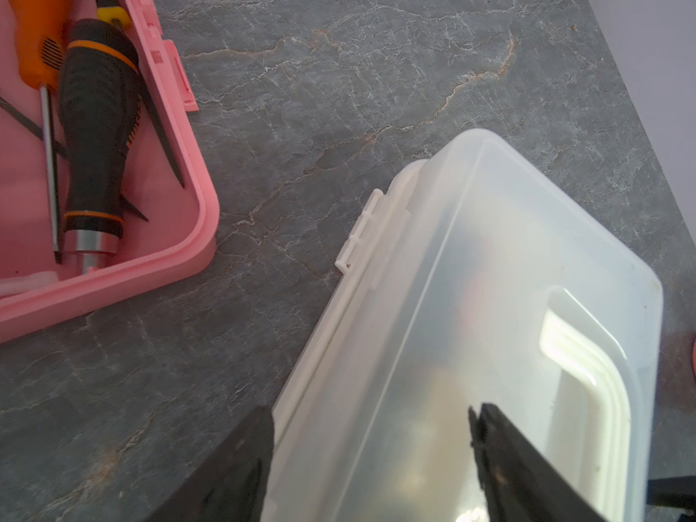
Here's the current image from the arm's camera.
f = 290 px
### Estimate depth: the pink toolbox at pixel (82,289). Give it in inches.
About 4.8 in

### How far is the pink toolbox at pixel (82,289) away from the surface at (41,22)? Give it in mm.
About 169 mm

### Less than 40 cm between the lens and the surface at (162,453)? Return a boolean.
True

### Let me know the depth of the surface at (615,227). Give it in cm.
About 34.2 cm

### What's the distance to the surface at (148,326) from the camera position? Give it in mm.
About 187 mm

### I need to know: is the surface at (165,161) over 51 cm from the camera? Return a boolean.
False

